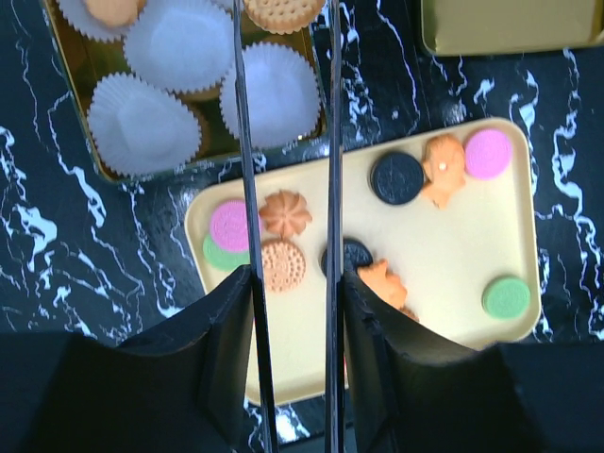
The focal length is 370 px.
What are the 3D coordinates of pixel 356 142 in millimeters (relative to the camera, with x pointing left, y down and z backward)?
(-46, -76, -319)

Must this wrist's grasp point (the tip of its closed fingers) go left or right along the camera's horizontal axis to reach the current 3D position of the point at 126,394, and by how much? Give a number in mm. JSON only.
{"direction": "left", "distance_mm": 21}

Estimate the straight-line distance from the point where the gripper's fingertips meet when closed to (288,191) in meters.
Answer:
0.180

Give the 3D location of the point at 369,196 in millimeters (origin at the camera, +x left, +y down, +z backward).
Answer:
(-59, -30, -328)

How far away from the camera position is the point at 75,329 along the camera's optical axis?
33.7 cm

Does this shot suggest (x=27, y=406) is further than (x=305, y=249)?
No

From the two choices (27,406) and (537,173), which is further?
(537,173)

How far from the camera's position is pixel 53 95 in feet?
0.955

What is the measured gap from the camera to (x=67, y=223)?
31.5cm

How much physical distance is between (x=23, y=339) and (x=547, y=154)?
0.402 meters

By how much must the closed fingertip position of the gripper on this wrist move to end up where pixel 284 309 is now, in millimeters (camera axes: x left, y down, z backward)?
(16, 55, -198)

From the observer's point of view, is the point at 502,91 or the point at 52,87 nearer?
the point at 52,87

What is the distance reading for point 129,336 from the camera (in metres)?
0.343

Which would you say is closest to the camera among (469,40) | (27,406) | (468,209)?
(27,406)

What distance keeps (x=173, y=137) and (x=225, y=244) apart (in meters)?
0.094

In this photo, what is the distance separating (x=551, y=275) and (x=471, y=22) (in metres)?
0.252

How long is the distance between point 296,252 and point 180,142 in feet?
0.429

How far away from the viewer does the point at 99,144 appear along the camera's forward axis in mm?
266

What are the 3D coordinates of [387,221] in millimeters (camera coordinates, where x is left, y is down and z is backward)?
(-76, -8, -335)

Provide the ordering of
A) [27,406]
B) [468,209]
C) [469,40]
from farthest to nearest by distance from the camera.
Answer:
[468,209] > [469,40] > [27,406]

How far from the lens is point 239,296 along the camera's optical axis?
0.362 ft

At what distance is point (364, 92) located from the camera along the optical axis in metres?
0.311

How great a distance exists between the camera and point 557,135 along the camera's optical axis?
1.092 feet

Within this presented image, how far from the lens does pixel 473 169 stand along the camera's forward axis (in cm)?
32.3

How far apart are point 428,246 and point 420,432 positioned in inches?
11.78

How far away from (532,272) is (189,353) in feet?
1.232

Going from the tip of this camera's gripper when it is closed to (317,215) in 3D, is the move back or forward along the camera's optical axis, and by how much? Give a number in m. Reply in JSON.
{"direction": "forward", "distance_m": 0.179}
